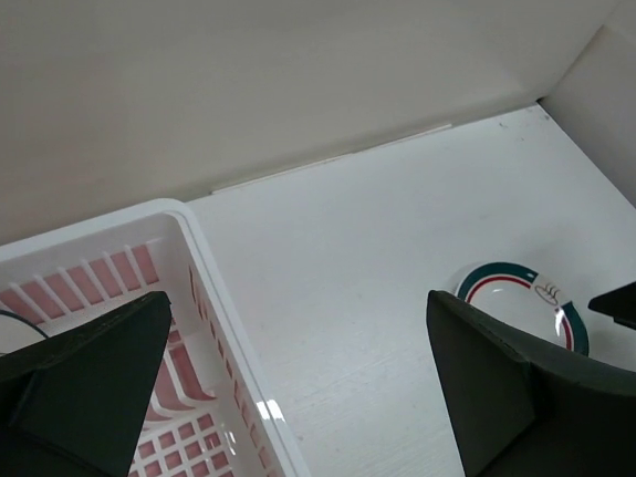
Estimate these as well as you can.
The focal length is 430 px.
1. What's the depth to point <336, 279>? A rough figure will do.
Somewhere near 22 inches.
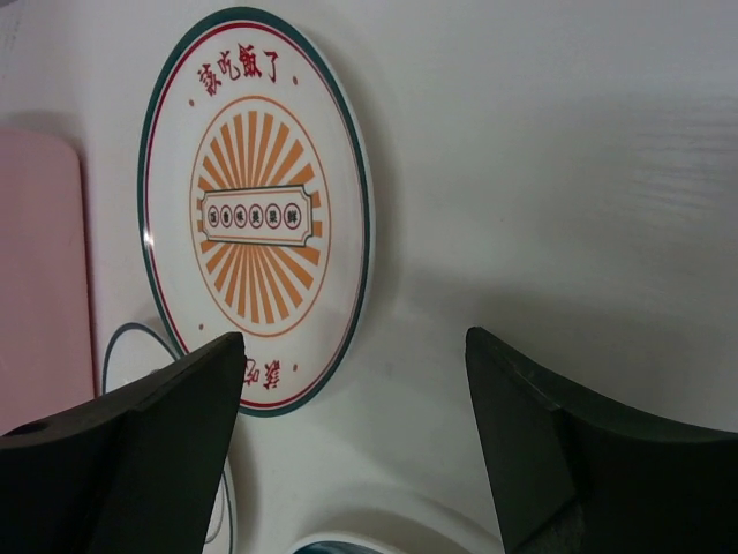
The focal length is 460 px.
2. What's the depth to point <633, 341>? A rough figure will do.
Somewhere near 5 inches.
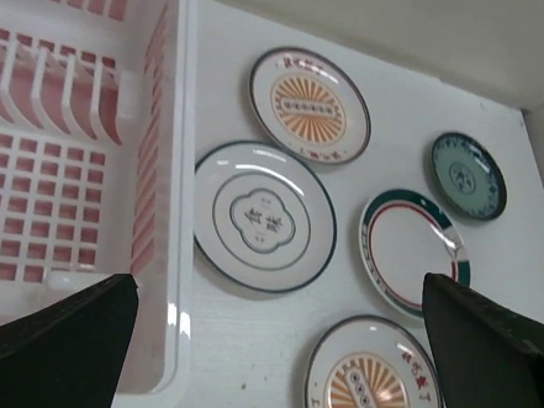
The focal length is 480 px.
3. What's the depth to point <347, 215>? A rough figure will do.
Somewhere near 24 inches.
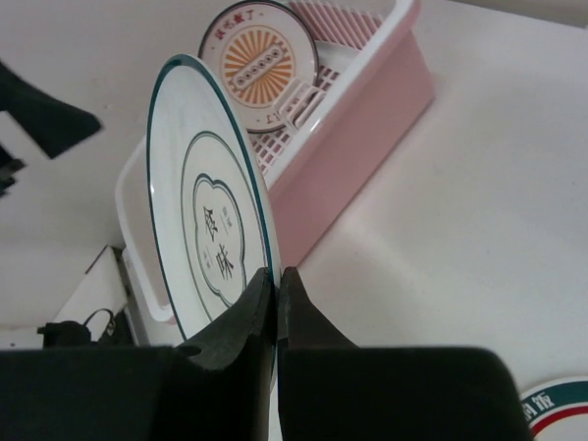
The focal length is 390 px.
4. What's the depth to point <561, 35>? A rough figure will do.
Somewhere near 16 inches.
